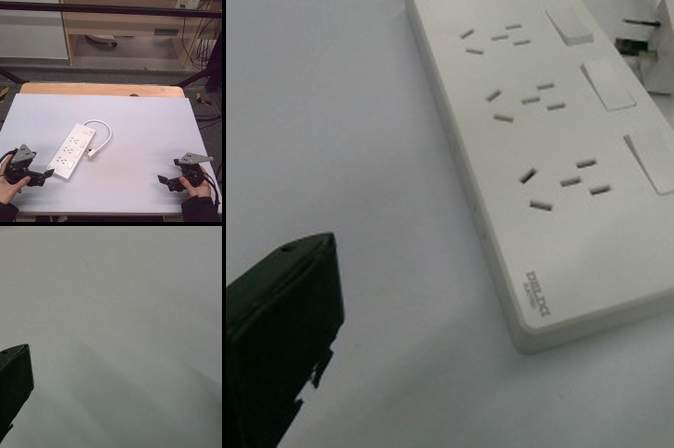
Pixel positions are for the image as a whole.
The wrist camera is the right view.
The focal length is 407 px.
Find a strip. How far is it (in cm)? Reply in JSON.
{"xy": [564, 157], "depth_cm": 15.6}
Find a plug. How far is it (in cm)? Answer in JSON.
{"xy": [671, 42], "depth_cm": 18.4}
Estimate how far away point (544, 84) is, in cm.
17.7
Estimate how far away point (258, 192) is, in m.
0.177
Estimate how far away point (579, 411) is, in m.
0.134
